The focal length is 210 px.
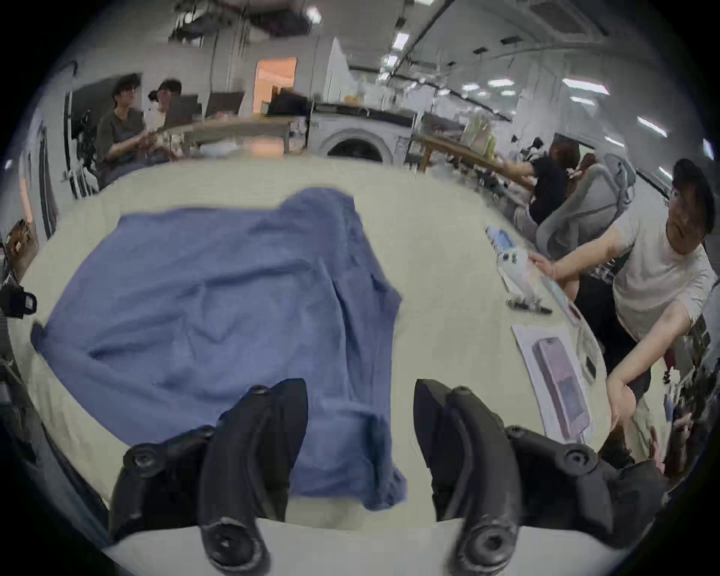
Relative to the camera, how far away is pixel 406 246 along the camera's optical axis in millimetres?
367

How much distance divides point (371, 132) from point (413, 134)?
9.72 inches

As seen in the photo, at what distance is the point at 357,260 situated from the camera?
0.954 ft

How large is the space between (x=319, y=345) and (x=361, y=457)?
11.3 cm

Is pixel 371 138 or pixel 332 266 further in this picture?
pixel 371 138

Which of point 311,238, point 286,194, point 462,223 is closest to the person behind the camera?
point 311,238

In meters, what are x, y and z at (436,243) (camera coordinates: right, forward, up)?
(0.149, 0.395, 0.087)

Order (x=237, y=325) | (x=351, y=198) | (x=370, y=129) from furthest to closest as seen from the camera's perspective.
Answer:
1. (x=370, y=129)
2. (x=351, y=198)
3. (x=237, y=325)

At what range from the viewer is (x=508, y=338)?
0.831 ft

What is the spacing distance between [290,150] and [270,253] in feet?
4.091

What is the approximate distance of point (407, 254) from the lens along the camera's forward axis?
350mm

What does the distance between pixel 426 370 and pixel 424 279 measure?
0.481ft

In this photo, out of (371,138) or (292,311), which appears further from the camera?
(371,138)

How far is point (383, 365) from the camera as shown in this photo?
202 mm

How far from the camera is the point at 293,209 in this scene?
32.1 centimetres

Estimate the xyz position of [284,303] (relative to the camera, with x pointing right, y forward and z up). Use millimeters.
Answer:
(-84, 228, -17)

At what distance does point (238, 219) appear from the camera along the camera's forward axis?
322 millimetres

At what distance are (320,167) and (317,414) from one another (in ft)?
2.476

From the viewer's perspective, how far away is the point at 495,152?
3.514ft

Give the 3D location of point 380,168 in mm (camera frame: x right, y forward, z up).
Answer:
(85, 799, 498)

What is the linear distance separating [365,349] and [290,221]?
0.738 ft

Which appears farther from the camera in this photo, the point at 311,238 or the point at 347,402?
the point at 311,238

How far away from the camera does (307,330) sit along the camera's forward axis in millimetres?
212
